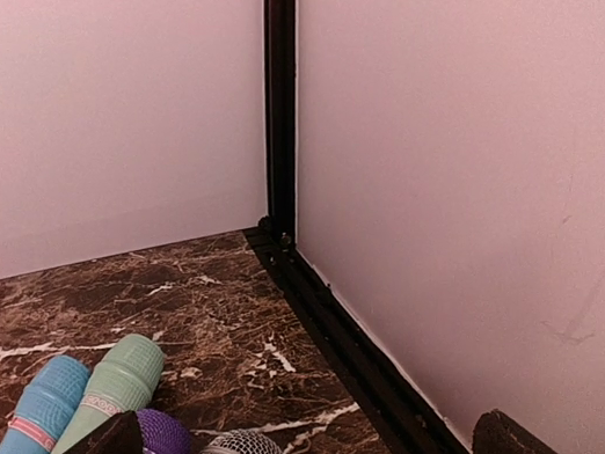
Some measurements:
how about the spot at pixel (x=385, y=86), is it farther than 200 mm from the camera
Yes

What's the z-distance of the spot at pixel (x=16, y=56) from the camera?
The depth is 331 mm.

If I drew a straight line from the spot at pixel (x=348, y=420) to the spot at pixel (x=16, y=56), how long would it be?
Straight line: 480 mm.

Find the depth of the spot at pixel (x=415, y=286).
Around 311 mm.

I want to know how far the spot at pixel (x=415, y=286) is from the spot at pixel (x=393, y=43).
Around 195 mm.

